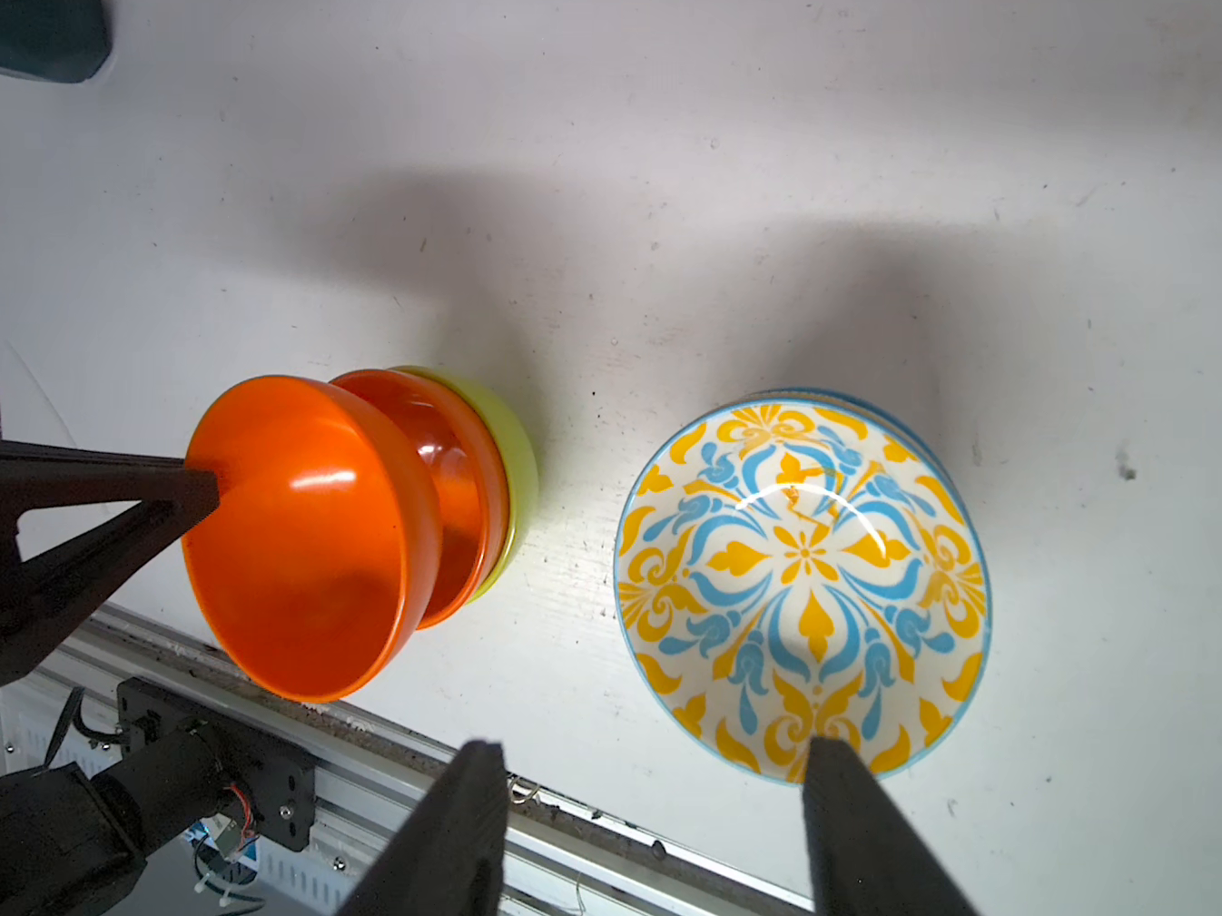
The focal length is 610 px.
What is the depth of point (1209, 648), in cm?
23.9
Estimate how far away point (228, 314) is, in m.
0.397
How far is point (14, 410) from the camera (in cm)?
49.5
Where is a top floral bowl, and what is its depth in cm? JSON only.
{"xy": [798, 557], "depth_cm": 24.1}
